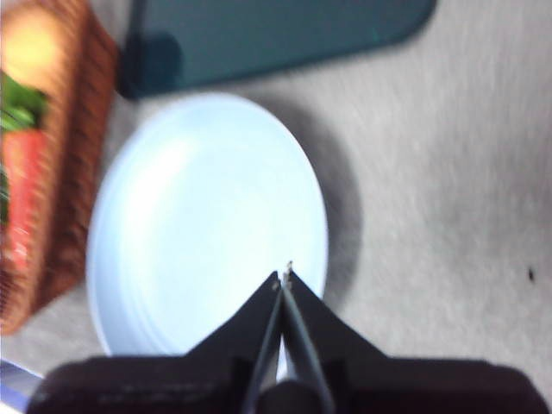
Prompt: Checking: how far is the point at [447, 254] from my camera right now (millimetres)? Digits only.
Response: 191

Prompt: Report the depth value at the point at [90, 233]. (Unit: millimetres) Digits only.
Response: 346

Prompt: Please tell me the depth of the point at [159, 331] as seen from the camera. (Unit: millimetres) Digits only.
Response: 280

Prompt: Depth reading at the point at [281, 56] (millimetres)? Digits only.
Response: 255

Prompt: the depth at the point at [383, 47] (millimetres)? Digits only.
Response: 220

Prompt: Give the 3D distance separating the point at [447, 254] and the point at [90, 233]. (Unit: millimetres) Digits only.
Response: 294

